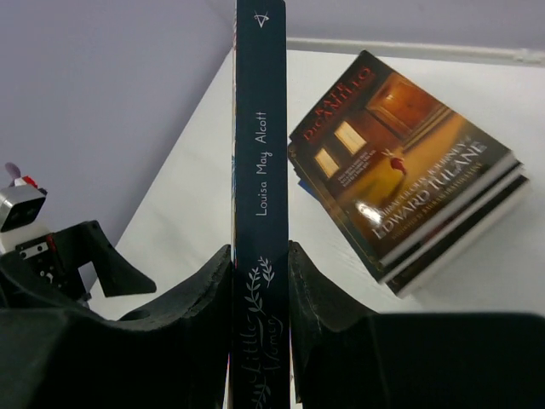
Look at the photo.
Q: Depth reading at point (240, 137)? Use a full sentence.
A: Point (240, 137) sits 0.131 meters from the camera.
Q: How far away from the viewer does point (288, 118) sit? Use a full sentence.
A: The camera is separated from point (288, 118) by 0.569 meters.
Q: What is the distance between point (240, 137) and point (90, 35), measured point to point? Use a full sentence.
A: The real-world distance between point (240, 137) and point (90, 35) is approximately 0.680 meters.
